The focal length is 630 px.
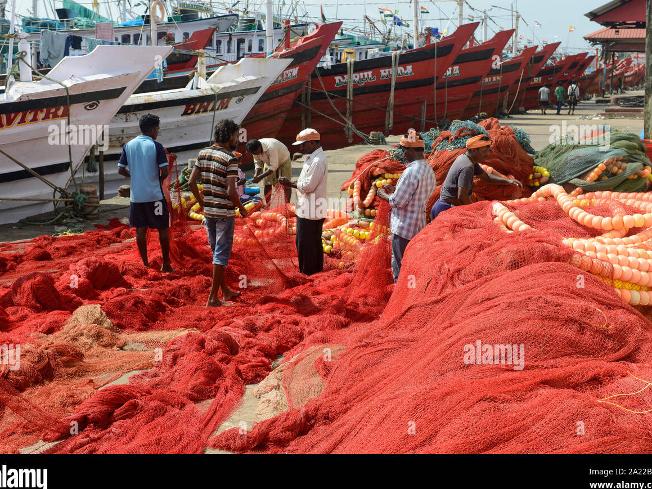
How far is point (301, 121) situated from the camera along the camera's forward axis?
1978 centimetres

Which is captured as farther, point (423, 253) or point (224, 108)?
point (224, 108)

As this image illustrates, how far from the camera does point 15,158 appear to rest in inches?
371

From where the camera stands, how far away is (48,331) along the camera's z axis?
480 cm

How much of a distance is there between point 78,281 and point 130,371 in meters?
1.76

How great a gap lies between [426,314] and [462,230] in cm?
93

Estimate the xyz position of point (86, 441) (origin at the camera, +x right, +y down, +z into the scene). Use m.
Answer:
(-1.25, 1.03, 3.30)

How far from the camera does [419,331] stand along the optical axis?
155 inches

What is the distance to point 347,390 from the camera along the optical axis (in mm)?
3577

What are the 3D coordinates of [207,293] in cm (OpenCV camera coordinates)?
(-114, 47, 604)

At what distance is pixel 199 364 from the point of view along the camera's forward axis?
161 inches

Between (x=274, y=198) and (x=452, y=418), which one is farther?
(x=274, y=198)

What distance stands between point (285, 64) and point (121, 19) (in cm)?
1774

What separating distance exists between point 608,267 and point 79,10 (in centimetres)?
3470

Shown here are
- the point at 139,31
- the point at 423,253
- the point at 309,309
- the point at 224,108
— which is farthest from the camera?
the point at 139,31

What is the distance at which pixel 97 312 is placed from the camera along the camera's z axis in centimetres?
492

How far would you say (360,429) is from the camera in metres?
2.97

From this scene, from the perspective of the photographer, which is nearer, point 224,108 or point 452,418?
point 452,418

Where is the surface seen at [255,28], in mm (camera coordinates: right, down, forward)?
(-3376, -10292, 29752)

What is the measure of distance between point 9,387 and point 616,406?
3311mm

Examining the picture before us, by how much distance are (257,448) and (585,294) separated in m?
1.90

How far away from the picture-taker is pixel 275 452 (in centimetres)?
316

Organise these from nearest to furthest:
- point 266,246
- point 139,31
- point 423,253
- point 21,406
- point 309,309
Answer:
point 21,406 < point 423,253 < point 309,309 < point 266,246 < point 139,31
